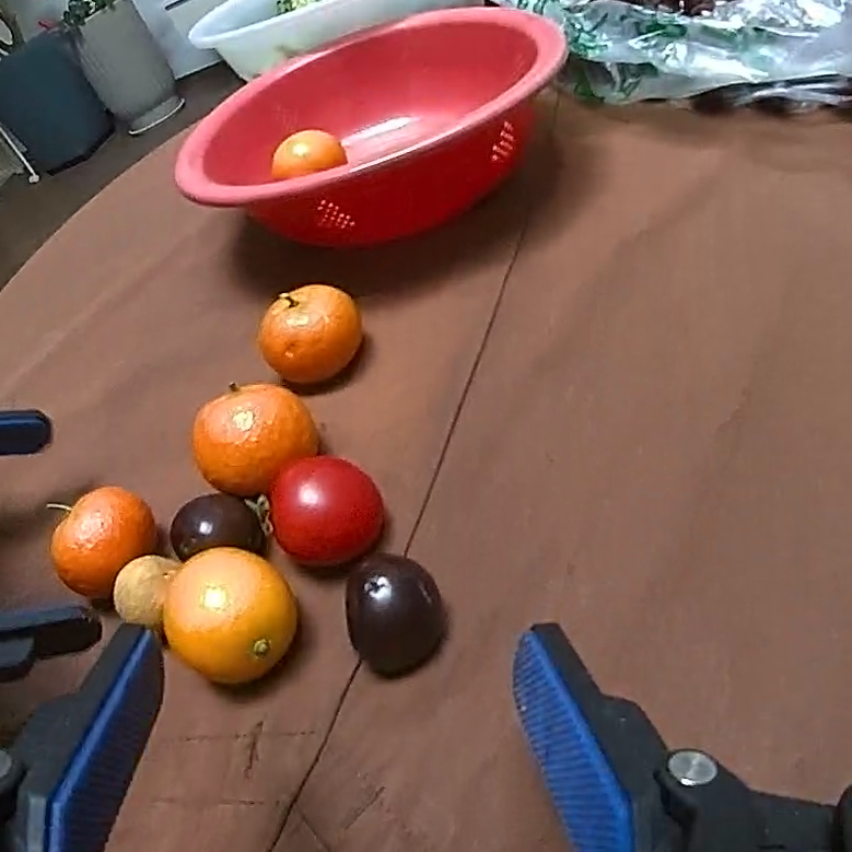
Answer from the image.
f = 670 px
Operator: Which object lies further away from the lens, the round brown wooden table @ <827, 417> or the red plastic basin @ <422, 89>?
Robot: red plastic basin
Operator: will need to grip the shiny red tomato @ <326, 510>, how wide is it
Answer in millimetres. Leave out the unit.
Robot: 31
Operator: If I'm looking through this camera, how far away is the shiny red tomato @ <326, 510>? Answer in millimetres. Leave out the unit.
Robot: 178
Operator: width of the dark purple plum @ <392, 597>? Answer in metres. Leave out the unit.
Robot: 0.024
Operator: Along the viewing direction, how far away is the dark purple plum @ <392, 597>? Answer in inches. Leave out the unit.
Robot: 6.1
